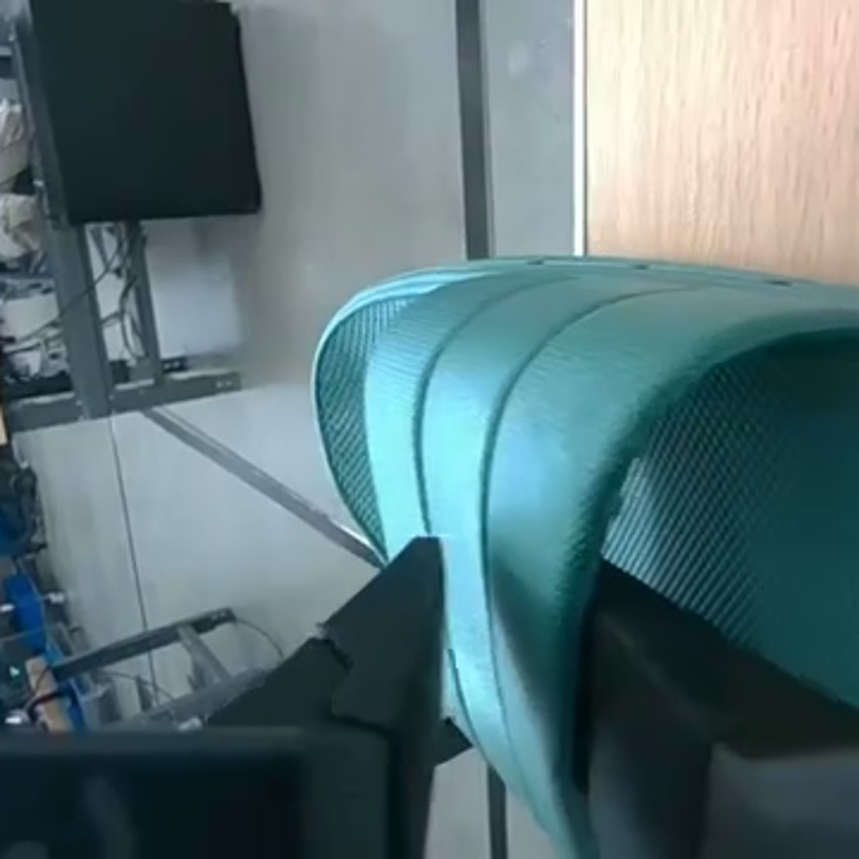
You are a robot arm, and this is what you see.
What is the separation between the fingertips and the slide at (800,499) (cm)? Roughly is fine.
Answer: 4 cm
